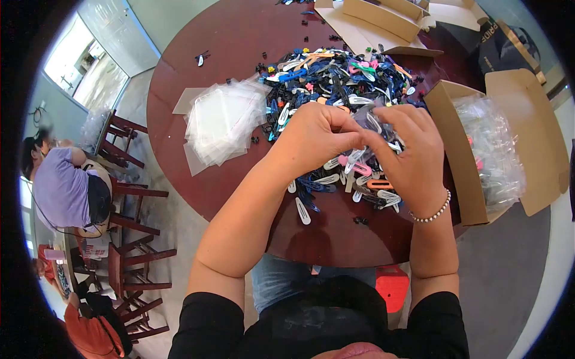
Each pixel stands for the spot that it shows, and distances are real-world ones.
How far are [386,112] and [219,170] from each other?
0.291 m

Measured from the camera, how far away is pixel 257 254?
261 mm

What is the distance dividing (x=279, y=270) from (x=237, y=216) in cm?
33.8

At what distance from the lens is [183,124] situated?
0.338 m

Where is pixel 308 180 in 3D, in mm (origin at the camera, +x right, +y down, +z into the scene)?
(9, 2, 310)

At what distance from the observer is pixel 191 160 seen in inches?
12.58

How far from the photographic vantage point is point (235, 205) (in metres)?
0.220

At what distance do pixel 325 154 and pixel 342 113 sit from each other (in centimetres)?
5.4

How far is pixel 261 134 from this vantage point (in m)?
0.329

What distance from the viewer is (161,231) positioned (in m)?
1.033

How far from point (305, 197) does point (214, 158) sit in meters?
0.186

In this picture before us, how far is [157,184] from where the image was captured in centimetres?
105.2

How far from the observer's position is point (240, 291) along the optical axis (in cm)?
25.5

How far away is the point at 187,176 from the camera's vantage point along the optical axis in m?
0.319

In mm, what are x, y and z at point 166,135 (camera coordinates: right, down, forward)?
(-322, -105, 337)

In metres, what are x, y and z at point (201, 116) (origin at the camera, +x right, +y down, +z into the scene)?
(-0.211, -0.132, 0.326)
